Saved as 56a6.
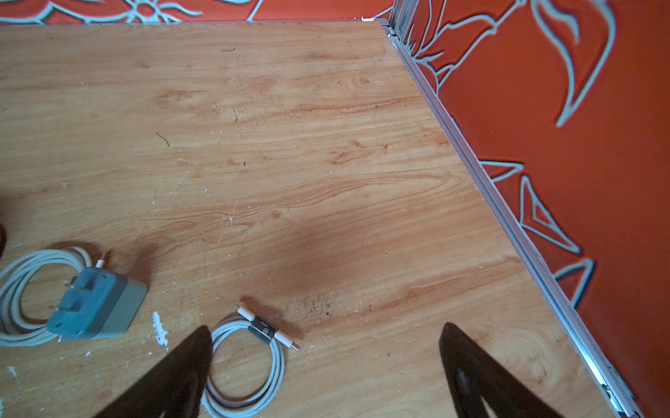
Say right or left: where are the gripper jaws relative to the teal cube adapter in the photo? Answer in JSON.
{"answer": "right"}

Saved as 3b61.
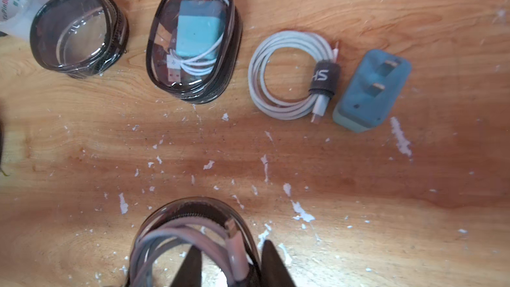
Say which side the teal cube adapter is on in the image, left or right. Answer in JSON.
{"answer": "right"}

